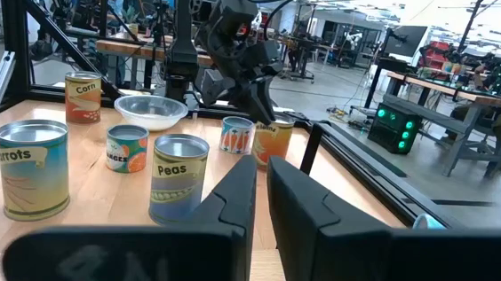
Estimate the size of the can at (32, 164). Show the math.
Physical size ~ 11.7 cm
Edges: (31, 120), (34, 220)
Apparent size = sqrt((34 - 31)**2 + (220 - 120)**2) = 100 px
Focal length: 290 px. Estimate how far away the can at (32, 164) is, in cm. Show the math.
Distance = focal length * physical size / apparent size = 290 * 11.7 / 100 = 33.9 cm
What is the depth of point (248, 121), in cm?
59.9
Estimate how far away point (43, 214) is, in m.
0.327
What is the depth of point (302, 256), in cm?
7.1
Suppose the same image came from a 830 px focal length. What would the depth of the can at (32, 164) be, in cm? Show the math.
Distance = focal length * physical size / apparent size = 830 * 11.7 / 100 = 97.1 cm
